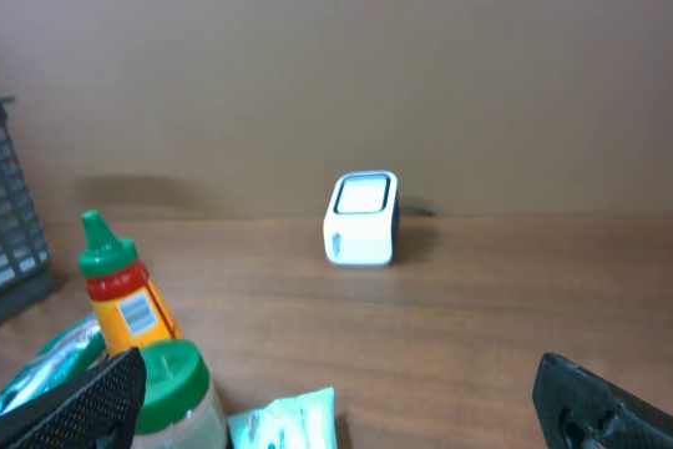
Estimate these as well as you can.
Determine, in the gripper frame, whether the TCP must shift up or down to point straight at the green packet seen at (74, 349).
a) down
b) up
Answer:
a
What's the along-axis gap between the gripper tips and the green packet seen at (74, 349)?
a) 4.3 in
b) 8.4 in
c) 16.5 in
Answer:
b
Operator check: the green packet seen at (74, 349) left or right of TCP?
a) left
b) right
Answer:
a
